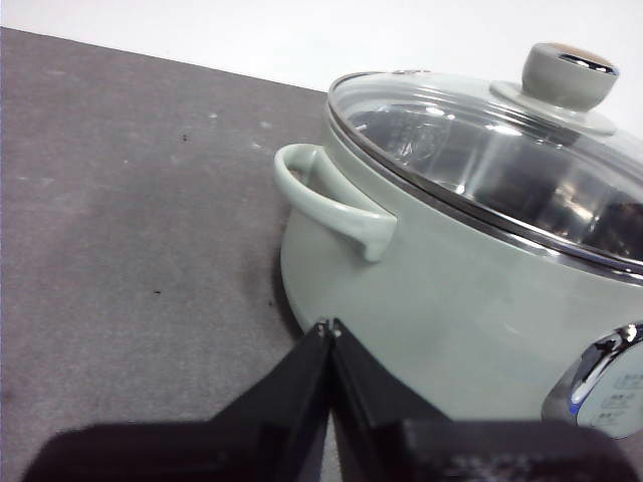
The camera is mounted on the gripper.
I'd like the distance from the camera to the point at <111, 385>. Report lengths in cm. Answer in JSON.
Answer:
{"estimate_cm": 24.5}
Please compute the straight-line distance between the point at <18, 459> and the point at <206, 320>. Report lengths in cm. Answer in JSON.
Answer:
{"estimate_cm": 12.0}
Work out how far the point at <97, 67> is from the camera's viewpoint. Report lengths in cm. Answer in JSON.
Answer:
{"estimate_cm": 60.6}
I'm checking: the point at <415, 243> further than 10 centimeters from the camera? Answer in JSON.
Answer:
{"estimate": true}
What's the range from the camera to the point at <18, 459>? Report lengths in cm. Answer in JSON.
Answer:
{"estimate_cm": 20.5}
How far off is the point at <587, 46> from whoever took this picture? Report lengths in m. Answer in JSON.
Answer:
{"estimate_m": 0.817}
